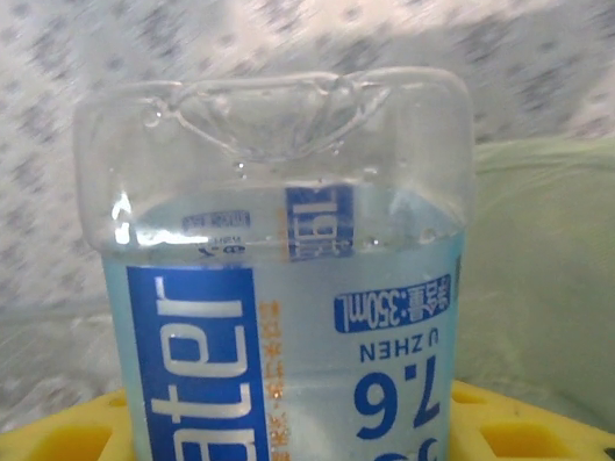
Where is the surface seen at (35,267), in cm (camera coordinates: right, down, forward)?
(-40.1, 5.5, 65.1)

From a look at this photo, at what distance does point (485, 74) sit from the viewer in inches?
17.39

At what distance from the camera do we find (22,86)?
0.45 metres

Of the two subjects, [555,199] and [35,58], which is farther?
[35,58]

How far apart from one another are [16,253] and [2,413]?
0.707 ft

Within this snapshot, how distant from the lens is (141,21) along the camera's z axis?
1.329 ft

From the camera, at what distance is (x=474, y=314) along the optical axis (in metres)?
0.41

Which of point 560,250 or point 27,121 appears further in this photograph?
point 27,121

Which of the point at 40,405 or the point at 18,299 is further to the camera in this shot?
the point at 18,299

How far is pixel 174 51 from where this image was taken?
42.5 cm

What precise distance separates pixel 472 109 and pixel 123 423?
1.543 feet

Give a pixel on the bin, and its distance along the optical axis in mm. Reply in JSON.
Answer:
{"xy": [571, 275], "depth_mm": 353}

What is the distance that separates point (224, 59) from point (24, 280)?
49.0 cm

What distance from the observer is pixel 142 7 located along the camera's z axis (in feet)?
1.30

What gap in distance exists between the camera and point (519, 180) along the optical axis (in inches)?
12.31

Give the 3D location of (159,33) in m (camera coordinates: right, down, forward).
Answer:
(-0.137, -0.183, 0.413)

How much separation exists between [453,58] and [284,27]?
0.16 meters

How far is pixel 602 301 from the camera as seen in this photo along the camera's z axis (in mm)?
351

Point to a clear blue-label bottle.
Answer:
(280, 333)
